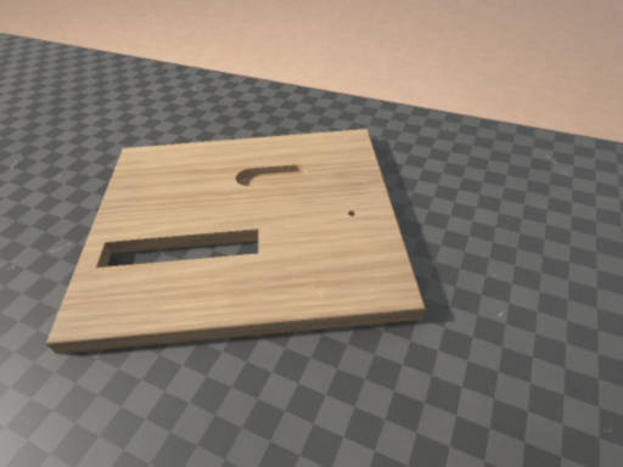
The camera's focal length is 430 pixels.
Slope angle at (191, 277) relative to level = 0°
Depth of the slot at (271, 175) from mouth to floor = 5 mm
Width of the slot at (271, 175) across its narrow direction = 18 mm
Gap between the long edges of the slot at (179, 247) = 18 mm
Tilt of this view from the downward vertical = 44°
